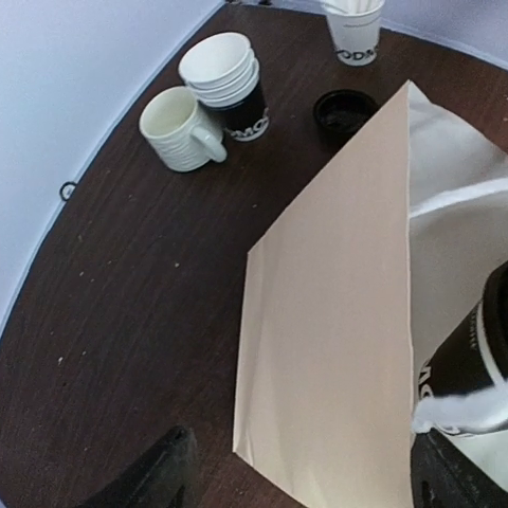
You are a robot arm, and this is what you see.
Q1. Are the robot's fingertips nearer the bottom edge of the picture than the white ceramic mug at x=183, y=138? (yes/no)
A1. Yes.

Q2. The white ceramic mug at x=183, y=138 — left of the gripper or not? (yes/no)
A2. yes

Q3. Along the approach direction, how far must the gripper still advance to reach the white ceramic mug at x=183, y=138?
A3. Estimated 393 millimeters.

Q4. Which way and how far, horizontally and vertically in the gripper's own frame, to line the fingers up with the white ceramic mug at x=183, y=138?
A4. You'd move 157 millimeters to the left and 61 millimeters up.

